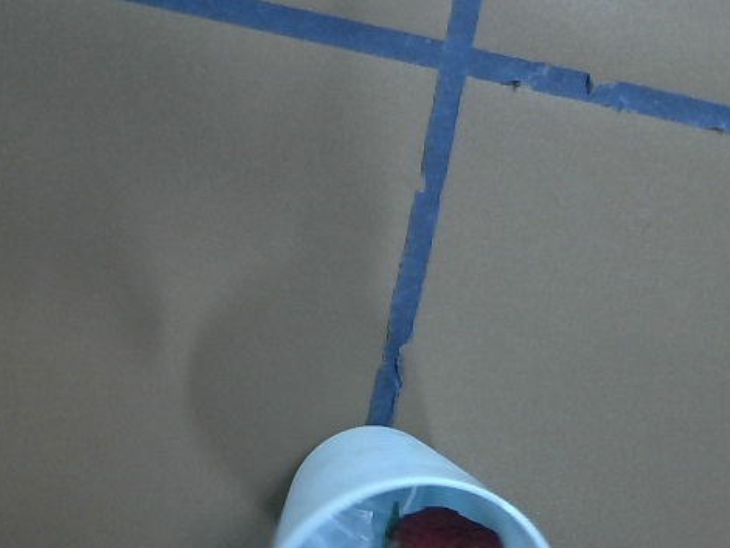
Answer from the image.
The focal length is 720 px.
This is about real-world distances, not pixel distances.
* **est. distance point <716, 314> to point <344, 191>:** 5.6 inches
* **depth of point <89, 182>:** 9.4 inches
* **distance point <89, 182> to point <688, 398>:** 8.8 inches
